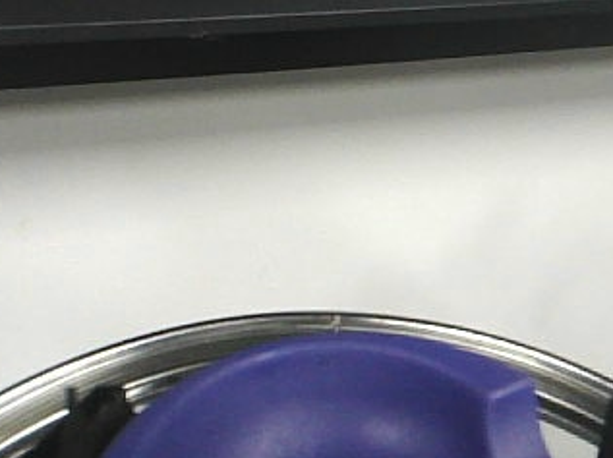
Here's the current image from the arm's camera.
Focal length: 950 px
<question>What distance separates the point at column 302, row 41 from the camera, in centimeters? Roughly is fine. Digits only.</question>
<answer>35</answer>
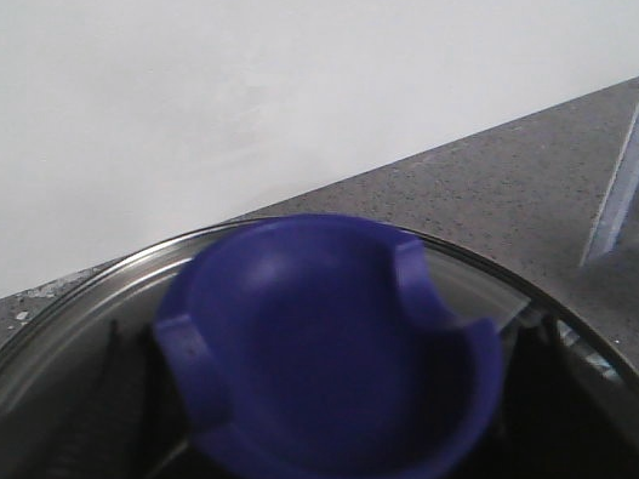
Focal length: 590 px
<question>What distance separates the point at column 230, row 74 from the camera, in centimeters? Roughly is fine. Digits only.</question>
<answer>37</answer>
